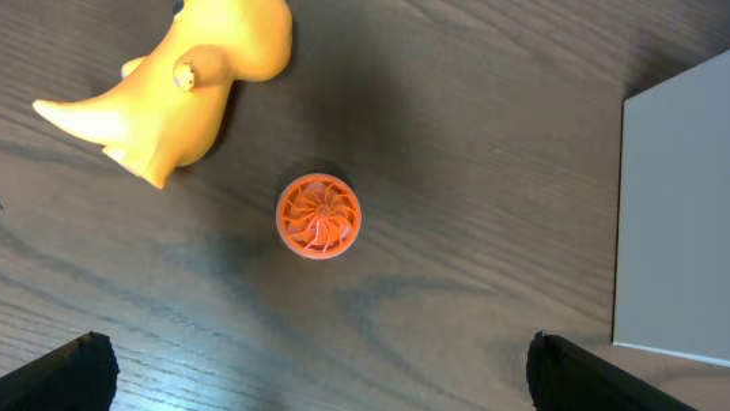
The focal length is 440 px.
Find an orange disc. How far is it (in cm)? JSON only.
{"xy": [318, 217], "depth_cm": 25.9}
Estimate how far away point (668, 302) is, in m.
0.271
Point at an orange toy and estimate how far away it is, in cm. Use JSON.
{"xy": [152, 119], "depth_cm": 22.4}
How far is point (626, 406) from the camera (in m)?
0.066
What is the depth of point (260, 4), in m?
0.248
